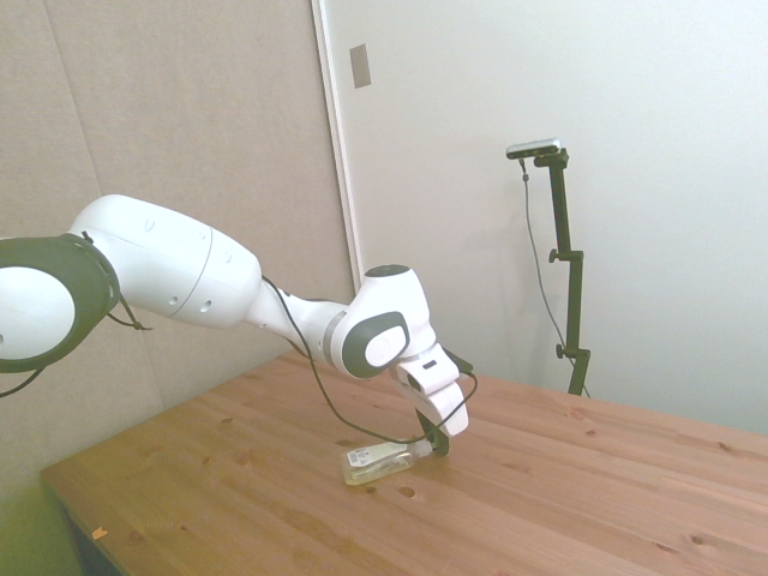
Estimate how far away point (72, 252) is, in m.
0.379
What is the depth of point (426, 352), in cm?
70.6
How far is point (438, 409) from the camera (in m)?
0.676
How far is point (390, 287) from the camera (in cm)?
66.2
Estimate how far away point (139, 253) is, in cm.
44.2
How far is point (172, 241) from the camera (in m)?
0.458
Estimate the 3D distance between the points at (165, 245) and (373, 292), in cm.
28.9
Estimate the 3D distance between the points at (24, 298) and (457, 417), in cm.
53.5
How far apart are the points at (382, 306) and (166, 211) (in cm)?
30.0
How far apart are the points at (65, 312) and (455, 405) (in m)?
0.496
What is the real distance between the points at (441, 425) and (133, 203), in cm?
50.3
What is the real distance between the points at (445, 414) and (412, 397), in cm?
11.5
